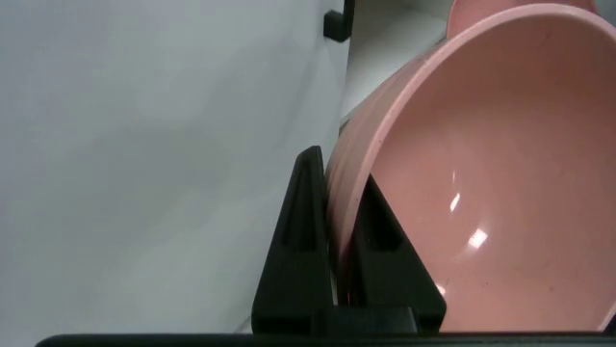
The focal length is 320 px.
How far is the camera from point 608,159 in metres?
0.140

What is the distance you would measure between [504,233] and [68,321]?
0.297 metres

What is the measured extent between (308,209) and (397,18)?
61.9cm

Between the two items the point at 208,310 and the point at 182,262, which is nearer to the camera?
the point at 182,262

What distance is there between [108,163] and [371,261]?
0.174 metres

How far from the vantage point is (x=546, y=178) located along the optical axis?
0.156m

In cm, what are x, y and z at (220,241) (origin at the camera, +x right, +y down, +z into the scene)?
(-9.0, 6.7, 33.5)

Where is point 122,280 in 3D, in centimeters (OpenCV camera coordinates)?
(-14.7, 8.3, 25.3)

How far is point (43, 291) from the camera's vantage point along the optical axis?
20.1 cm

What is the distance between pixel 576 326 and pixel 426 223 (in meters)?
0.079

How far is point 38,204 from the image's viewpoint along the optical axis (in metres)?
0.168

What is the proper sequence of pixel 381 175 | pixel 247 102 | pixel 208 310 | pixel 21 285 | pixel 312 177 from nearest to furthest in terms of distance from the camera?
pixel 312 177 < pixel 381 175 < pixel 21 285 < pixel 247 102 < pixel 208 310

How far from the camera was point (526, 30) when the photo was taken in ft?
0.347

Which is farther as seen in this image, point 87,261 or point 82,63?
point 87,261

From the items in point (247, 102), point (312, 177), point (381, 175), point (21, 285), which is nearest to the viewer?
point (312, 177)

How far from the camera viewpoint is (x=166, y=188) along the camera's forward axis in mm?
234

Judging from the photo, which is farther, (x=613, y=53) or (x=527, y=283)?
(x=527, y=283)

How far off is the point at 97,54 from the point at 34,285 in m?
0.149

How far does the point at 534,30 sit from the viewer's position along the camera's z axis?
0.106 m

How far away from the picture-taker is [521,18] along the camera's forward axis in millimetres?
98

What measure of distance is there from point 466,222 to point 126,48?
19.6 cm

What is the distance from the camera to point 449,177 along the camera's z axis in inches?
6.31

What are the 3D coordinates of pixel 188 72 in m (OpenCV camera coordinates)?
(-0.073, -0.065, 0.194)
